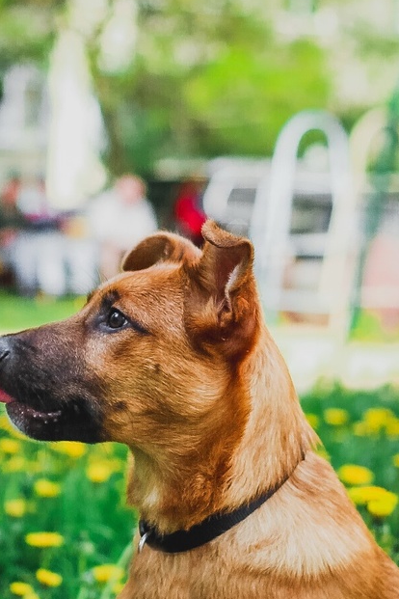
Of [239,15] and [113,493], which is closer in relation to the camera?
[113,493]

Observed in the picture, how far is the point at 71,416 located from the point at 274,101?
92.6ft

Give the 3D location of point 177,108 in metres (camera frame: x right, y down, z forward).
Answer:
(-0.58, -4.84, 30.96)

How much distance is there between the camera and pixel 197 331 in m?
2.15

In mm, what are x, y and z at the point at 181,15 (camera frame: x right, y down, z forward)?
(-399, -5854, 25426)

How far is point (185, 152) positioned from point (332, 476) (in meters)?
31.0

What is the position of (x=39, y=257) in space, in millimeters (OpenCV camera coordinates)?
(-2417, -634, 17915)

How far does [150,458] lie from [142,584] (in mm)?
238

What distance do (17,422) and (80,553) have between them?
134 cm

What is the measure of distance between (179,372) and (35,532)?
1513mm

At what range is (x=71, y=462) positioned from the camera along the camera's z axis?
4264 mm

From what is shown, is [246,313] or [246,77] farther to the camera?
[246,77]

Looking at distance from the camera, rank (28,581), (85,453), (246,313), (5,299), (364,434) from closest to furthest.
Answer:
(246,313) → (28,581) → (85,453) → (364,434) → (5,299)

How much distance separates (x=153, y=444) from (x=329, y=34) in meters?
30.2

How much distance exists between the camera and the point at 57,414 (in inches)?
85.1

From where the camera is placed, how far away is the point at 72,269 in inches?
695

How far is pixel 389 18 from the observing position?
1256 inches

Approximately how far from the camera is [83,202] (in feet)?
73.9

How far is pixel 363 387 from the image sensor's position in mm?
7138

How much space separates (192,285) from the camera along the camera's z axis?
218cm

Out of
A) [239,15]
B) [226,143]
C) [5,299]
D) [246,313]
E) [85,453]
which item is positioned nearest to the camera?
[246,313]

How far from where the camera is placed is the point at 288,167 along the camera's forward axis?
12836mm

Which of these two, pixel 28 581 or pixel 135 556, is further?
pixel 28 581
